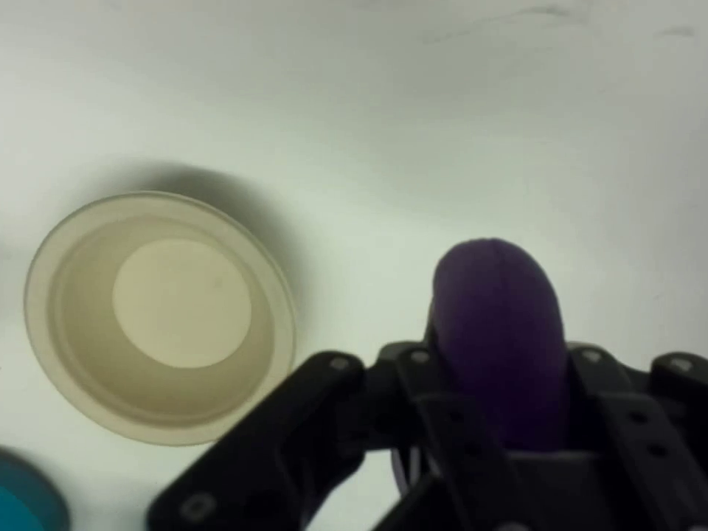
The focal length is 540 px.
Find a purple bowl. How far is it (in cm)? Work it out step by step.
Location: (496, 294)
Endpoints: (441, 354), (563, 337)
Apparent size = √((563 − 441)² + (354 − 337)²) = 123 px
True size ≈ 3.1 cm
Depth = focal length × true size ÷ apparent size = 540 × 3.1 ÷ 123 = 13.6 cm
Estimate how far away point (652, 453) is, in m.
0.09
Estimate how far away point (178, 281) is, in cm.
33.6
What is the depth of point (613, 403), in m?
0.10
